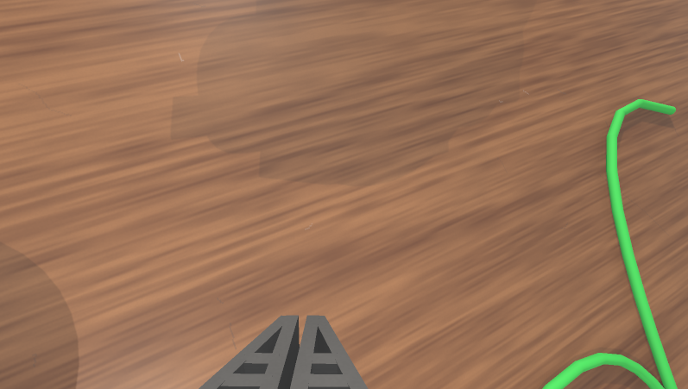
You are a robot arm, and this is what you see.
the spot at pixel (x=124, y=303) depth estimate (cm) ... 16
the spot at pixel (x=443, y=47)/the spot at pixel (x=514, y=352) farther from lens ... spot at pixel (x=443, y=47)
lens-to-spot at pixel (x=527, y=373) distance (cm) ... 21
